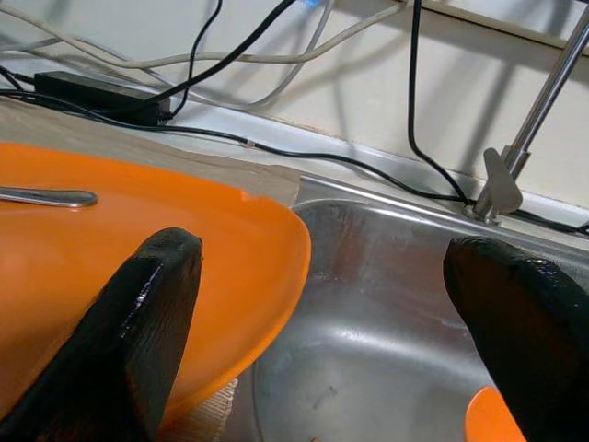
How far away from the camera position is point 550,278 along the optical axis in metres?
0.068

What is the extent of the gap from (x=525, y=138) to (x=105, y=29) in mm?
503

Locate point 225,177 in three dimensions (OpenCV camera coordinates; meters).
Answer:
(-0.060, -0.033, 0.319)

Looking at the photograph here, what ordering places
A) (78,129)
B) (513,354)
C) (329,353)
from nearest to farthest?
1. (513,354)
2. (78,129)
3. (329,353)

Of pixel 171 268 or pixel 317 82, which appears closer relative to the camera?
pixel 171 268

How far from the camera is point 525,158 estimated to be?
404 mm

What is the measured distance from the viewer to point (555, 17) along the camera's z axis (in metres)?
0.384

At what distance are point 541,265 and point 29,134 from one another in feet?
1.176

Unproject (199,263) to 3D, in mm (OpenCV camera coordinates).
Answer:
(-25, 13, 96)

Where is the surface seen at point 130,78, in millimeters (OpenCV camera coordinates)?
(-201, -167, 447)

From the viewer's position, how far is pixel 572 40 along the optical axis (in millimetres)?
363

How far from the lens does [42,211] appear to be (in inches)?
7.77

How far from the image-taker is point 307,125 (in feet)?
1.563

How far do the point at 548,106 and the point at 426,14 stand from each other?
0.165 m

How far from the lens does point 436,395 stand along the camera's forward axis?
0.408m

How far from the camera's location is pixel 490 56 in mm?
429

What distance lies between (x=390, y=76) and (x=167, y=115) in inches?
10.64

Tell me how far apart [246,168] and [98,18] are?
28.2 cm

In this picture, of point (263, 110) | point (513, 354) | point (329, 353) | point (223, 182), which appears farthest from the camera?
point (263, 110)

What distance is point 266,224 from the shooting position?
0.732 ft

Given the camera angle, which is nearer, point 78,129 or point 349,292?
point 78,129

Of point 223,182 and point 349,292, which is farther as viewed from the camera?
point 349,292

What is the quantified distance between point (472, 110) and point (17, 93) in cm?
50.8
